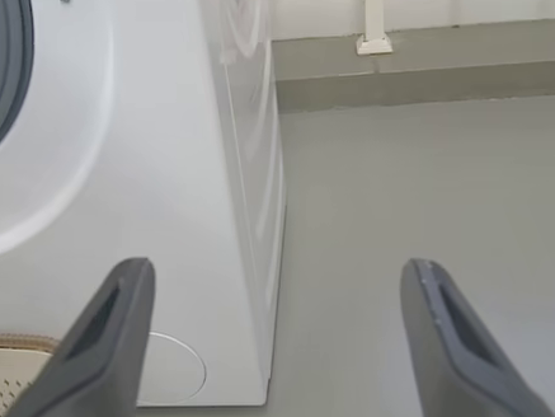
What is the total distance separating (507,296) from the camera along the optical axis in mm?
748

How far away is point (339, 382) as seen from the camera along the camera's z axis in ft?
2.182

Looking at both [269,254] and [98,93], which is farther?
[269,254]

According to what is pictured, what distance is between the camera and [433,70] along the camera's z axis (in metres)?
1.162

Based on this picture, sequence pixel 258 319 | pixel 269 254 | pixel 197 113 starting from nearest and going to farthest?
pixel 197 113
pixel 258 319
pixel 269 254

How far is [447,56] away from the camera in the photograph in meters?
1.195

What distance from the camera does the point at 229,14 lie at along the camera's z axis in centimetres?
49.4

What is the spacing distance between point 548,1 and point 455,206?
601 mm

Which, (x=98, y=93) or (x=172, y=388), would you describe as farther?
(x=172, y=388)

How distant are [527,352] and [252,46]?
1.405 ft

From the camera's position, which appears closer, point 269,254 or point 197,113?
point 197,113

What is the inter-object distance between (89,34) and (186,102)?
0.265 ft

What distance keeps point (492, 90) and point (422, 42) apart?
177mm

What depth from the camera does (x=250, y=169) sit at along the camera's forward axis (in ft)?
1.870

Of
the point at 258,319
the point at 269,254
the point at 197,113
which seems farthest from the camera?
the point at 269,254

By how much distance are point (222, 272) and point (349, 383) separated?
22.7cm

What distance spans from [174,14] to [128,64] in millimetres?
49

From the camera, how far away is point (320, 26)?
1248 millimetres

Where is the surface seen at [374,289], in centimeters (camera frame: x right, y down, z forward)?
(11.7, 9.9, 78.2)

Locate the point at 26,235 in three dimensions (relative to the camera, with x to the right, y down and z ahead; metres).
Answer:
(-0.208, 0.023, 0.515)

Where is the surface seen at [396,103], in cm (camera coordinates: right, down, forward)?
(22.6, -20.0, 120.1)

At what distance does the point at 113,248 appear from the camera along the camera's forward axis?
0.512 meters

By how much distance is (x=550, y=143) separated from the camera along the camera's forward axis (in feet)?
3.408
